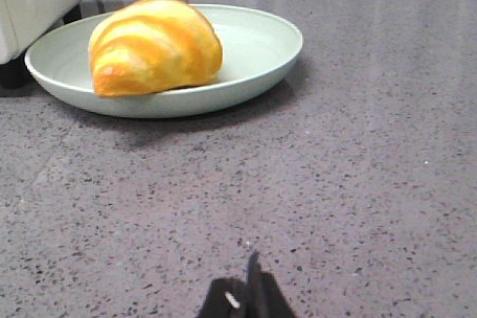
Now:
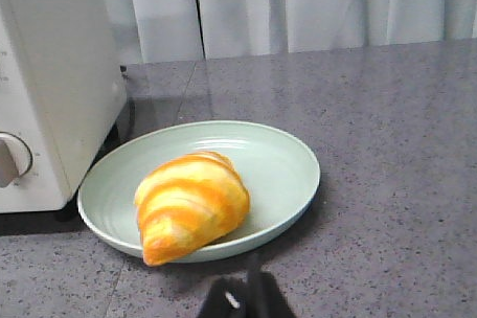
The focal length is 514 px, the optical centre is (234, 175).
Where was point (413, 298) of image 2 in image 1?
[402, 152]
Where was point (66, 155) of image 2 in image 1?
[13, 0]
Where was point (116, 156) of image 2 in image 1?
[76, 28]
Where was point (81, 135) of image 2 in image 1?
out of view
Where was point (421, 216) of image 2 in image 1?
[412, 89]
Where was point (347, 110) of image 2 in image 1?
[335, 13]
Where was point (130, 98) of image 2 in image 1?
out of view
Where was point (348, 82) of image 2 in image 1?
out of view
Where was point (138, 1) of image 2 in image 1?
out of view
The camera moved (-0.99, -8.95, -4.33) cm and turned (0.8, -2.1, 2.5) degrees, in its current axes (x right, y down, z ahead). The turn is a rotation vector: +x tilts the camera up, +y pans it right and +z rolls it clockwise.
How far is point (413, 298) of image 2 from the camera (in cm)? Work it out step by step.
In image 1: (402, 152)
Lens distortion: small
With the camera's turn undone = (402, 152) rotated by (-0.8, 2.1, -2.5) degrees = (422, 151)
Disparity in y = 151 - 298 = -147 px
Pixels from centre = 151 - 175 = -24 px
Depth = (focal length × move down - pixels from centre × move ahead) / disparity = (514 × (-8.95) - (-24) × (-4.33)) / (-147) = (-4600.3 - 103.92) / (-147) = -4704.22 / (-147) = 32.0 cm
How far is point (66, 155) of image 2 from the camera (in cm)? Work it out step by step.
In image 1: (13, 0)
Lens distortion: small
With the camera's turn undone = (13, 0) rotated by (-0.8, 2.1, -2.5) degrees = (29, 20)
Disparity in y = 20 - 155 = -135 px
Pixels from centre = 20 - 175 = -155 px
Depth = (focal length × move down - pixels from centre × move ahead) / disparity = (514 × (-8.95) - (-155) × (-4.33)) / (-135) = (-4600.3 - 671.15) / (-135) = -5271.45 / (-135) = 39.0 cm
